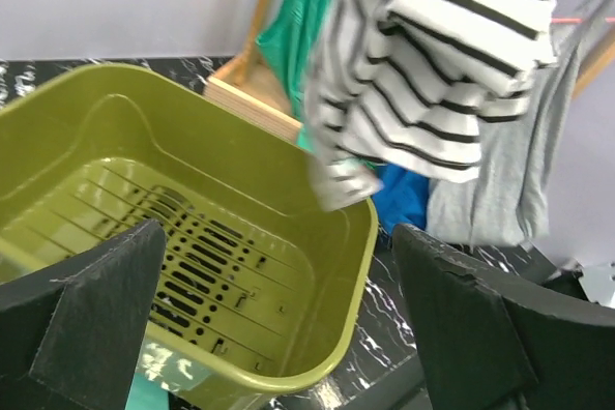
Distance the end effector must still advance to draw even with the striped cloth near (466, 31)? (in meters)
0.103 meters
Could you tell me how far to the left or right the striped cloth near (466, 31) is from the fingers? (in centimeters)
9.1 centimeters to the right
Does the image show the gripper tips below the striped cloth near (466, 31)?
yes
